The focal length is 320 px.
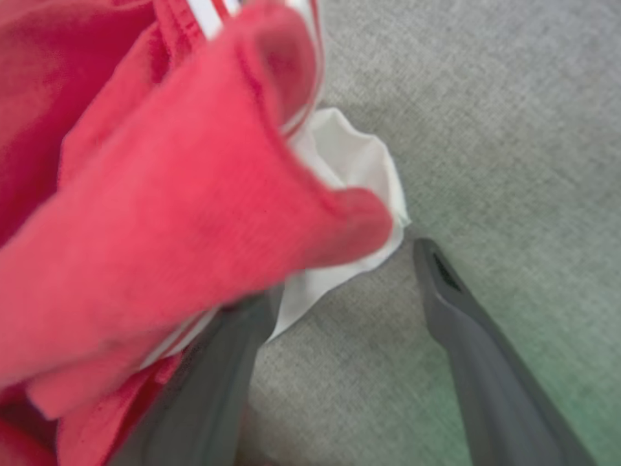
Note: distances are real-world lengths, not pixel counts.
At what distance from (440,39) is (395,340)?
8.9 cm

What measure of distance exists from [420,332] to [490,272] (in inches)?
1.04

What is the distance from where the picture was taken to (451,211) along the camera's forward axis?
86 millimetres

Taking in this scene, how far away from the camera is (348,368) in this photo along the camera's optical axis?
10.0cm

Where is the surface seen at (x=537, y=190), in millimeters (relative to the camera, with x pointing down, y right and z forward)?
(-11, 61, 78)

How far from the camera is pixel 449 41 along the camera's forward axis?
84mm

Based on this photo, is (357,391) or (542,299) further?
(357,391)

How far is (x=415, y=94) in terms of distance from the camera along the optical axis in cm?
8.8

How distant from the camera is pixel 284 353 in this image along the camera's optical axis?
10.9 cm

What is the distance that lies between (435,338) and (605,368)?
4.5cm

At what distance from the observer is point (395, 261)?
92 millimetres

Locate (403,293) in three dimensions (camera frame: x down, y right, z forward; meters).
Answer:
(0.018, 0.028, 0.092)

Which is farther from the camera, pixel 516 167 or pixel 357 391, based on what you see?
pixel 357 391

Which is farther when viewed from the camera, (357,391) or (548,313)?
(357,391)

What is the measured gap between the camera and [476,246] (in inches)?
3.30

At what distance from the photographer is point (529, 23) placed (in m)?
0.077

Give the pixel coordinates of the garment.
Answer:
(127,195)

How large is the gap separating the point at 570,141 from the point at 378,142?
0.051 m
